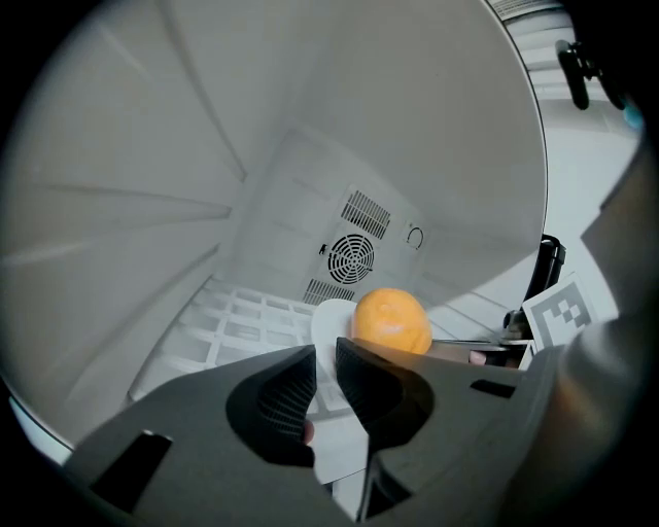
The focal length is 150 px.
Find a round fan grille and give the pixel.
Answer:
(350, 258)

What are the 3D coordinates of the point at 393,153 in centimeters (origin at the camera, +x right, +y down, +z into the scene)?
(7.8, -13.5, 15.9)

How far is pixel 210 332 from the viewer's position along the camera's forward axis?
3.67 inches

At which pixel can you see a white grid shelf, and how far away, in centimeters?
(232, 320), 11.9 centimeters

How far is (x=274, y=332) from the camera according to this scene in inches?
5.20

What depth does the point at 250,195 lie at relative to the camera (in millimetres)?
162

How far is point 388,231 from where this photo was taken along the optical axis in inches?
10.02

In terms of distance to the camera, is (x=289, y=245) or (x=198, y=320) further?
(x=289, y=245)

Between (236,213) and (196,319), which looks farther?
(236,213)

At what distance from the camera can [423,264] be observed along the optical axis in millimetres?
299

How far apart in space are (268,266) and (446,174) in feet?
0.818

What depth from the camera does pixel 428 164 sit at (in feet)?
0.468

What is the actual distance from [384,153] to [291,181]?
0.124 meters

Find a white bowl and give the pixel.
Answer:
(327, 324)

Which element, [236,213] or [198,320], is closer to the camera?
[198,320]

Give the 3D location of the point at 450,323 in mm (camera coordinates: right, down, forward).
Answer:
(208, 104, 219)

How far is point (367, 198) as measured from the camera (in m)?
0.222

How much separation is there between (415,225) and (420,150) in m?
0.166

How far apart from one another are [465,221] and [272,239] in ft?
0.956

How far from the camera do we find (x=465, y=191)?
0.143 m
